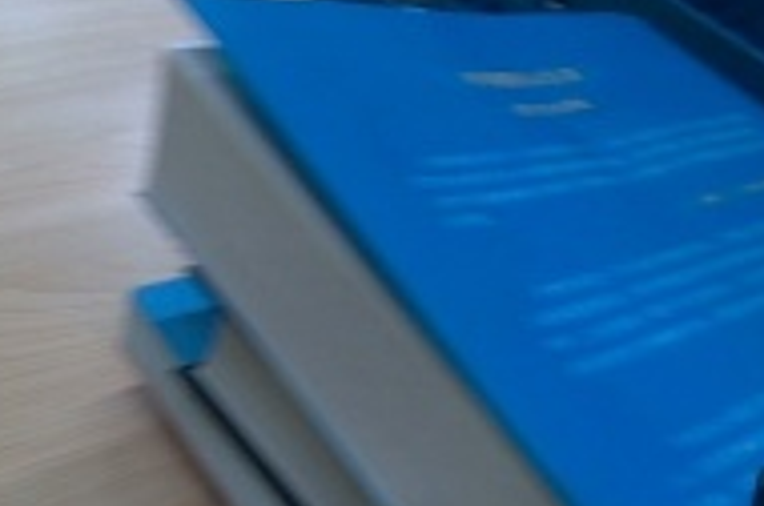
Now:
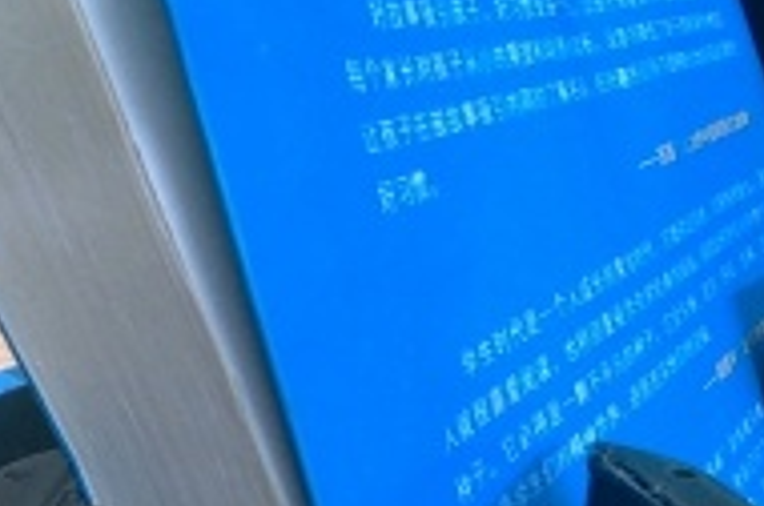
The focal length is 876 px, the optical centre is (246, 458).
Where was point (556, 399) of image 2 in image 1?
moved
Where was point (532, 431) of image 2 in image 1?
moved
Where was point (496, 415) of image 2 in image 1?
moved
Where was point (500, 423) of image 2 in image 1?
moved
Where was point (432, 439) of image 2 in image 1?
moved
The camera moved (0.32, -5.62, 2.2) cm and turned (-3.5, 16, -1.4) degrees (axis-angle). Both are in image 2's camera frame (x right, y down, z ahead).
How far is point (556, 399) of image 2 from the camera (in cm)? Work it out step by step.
Same point in image 1: it moved, so can't triangulate
Depth ≈ 10.5 cm
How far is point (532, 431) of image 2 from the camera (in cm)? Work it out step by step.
Same point in image 1: it moved, so can't triangulate
Depth ≈ 9.4 cm
